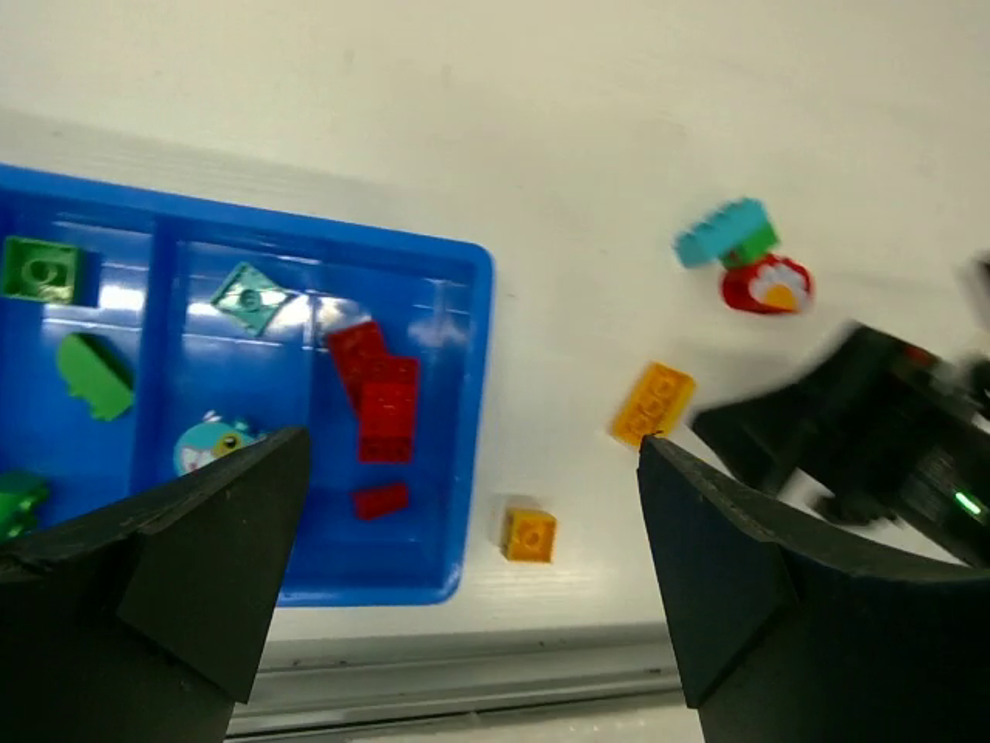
To check whether a tray fits between them, you run a ruler from the small green plastic brick at <42, 271> toward the yellow brick at <655, 406>. Which way in the picture does it point, right or left?
Answer:
right
After a quarter turn counterclockwise, is the small green plastic brick at <42, 271> above or below the yellow brick at <655, 406>?
Answer:
below
